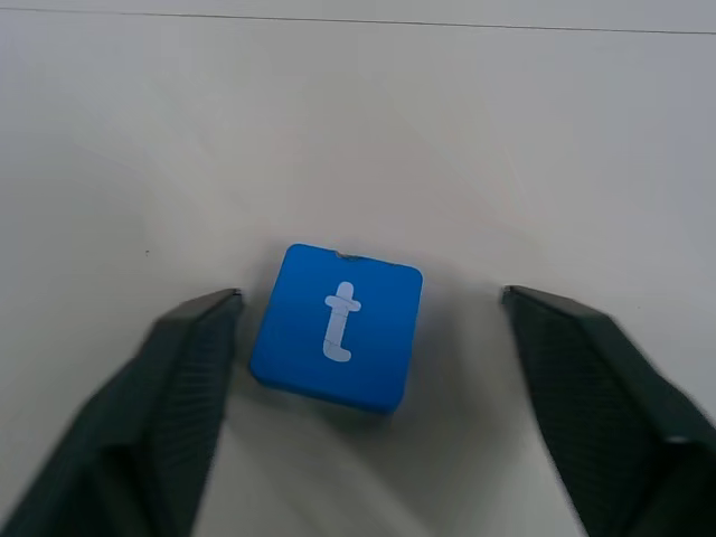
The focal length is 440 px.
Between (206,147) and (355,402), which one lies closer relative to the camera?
(355,402)

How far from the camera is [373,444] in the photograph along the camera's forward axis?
9.6 cm

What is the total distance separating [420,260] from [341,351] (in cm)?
3.6

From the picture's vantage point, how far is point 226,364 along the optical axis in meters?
0.088

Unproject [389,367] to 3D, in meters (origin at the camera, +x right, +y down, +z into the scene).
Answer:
(0.008, 0.021, 0.091)

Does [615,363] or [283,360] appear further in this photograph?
[283,360]

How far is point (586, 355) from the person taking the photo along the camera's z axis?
0.224 feet

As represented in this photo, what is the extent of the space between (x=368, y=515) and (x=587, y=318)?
5.7cm

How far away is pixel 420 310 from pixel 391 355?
2.2cm

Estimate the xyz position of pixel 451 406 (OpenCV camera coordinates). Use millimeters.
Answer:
(22, 31, 99)

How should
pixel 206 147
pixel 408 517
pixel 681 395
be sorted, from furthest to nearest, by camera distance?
pixel 206 147, pixel 408 517, pixel 681 395

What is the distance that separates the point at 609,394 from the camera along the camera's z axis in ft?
0.208

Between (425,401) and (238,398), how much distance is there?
0.043m

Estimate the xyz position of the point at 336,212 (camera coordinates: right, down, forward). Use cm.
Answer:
(-0.4, -1.5, 12.0)

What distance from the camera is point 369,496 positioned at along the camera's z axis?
0.296 feet

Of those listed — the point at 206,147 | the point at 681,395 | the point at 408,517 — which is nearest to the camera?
the point at 681,395

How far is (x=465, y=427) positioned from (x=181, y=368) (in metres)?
0.062

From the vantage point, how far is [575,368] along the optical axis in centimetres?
7.1

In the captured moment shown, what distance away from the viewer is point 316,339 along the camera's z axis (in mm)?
94

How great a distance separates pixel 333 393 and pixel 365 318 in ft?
0.057

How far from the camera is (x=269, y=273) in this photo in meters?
0.115

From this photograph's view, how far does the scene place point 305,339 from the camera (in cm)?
9.4
